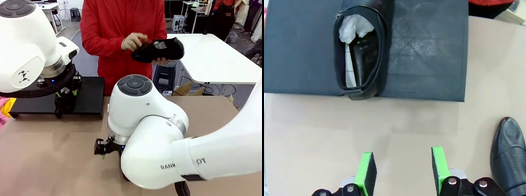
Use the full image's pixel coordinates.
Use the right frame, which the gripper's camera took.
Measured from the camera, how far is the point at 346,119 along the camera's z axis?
39.5 centimetres

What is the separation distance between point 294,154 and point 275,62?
217 mm

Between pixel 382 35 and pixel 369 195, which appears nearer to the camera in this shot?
pixel 369 195

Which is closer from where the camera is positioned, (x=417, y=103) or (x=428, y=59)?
(x=428, y=59)

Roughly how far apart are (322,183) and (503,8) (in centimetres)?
80.5

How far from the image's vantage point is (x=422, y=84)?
325mm

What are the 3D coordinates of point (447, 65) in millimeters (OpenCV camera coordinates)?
(90, -56, 318)

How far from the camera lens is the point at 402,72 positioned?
12.87 inches

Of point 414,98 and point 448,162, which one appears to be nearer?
point 414,98

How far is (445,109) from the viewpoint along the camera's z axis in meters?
0.381

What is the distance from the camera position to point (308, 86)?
348 mm

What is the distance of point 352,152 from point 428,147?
0.160 metres

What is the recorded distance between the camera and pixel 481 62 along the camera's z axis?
1.272 ft

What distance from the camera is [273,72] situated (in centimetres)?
35.2

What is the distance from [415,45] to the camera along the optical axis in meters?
0.320

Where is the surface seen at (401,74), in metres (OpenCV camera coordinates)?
(0.012, -0.040, 0.327)

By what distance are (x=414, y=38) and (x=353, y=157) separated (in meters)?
0.268
